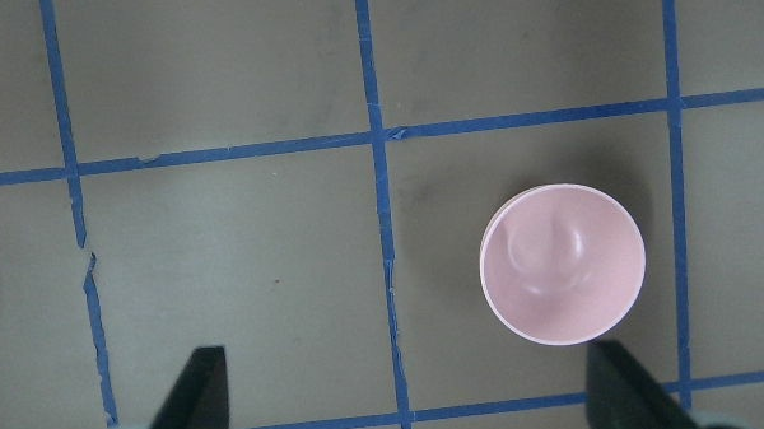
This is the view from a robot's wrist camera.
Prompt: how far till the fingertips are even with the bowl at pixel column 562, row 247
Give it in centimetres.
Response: about 30.4 centimetres

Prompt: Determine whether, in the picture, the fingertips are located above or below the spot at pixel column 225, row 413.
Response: above

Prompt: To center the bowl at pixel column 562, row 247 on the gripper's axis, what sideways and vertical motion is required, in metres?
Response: 0.146 metres right, then 0.055 metres down

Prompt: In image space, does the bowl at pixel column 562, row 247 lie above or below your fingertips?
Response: above

